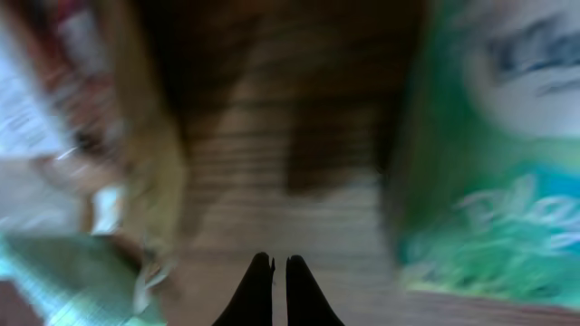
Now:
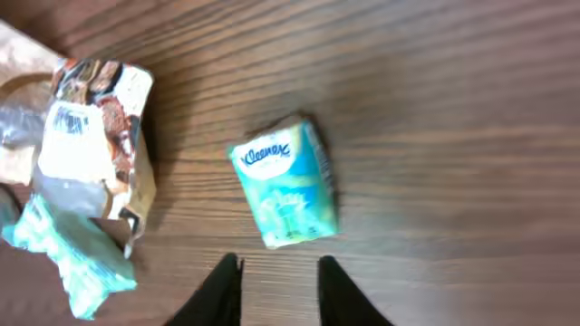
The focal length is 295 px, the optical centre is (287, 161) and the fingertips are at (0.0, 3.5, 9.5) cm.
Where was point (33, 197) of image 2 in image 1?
out of view
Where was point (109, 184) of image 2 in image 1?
[64, 167]
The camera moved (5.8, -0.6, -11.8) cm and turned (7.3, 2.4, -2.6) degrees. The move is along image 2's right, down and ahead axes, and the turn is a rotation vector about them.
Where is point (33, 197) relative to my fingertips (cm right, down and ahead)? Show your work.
Same point in image 1: out of view, so can't triangulate
Estimated depth: about 24.1 cm
Right of the camera: about -21.0 cm
Down from the camera: about 3.0 cm
Offset = (right, down, depth) - fingertips = (-21.0, 3.0, 24.1) - (0.0, 3.5, 9.5) = (-21.0, -0.5, 14.6) cm
Is that point where the fingertips would close? no
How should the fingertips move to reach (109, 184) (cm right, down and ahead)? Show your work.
Same point in image 1: (64, 167)
Lens distortion: small
Corrected for the turn = (64, 167) rotated by (-7.3, -2.4, 2.6) degrees = (41, 195)
Parallax in x = 41 - 109 = -68 px
Pixels from centre = 41 - 287 = -246 px
Depth = (focal length * move right - pixels from centre * move ahead) / parallax = (295 * 5.8 - (-246) * (-11.8)) / (-68) = (1711 - 2902.8) / (-68) = -1191.8 / (-68) = 17.5 cm
Right of the camera: about -10.7 cm
Down from the camera: about 1.3 cm
Offset = (right, down, depth) - fingertips = (-10.7, 1.3, 17.5) - (0.0, 3.5, 9.5) = (-10.7, -2.2, 8.0) cm
Is that point where the fingertips would close? no
